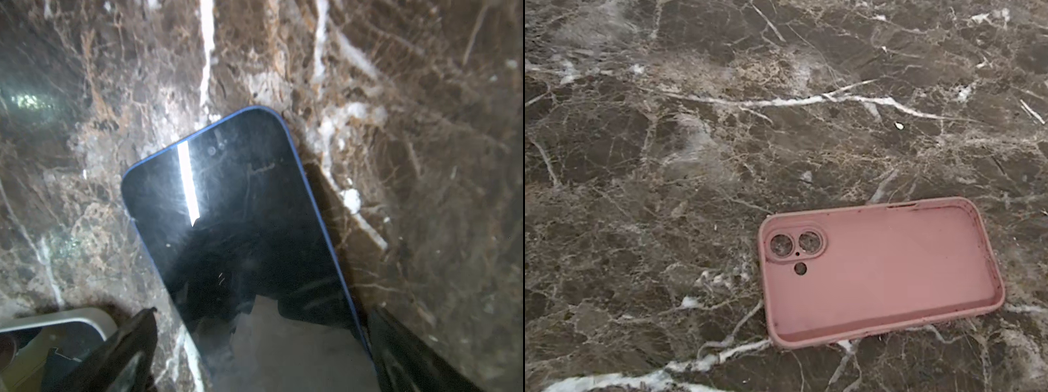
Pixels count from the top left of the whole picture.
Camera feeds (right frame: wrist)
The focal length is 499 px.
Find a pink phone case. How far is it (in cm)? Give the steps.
Location: (876, 269)
Edges: (762, 284), (994, 256)
Apparent size = sqrt((994 - 762)^2 + (284 - 256)^2) = 234 px
True size ≈ 15.3 cm
Distance from the camera = focal length * true size / apparent size = 499 * 15.3 / 234 = 32.6 cm
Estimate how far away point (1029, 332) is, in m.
0.31
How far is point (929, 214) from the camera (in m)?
0.34
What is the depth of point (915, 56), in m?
0.41
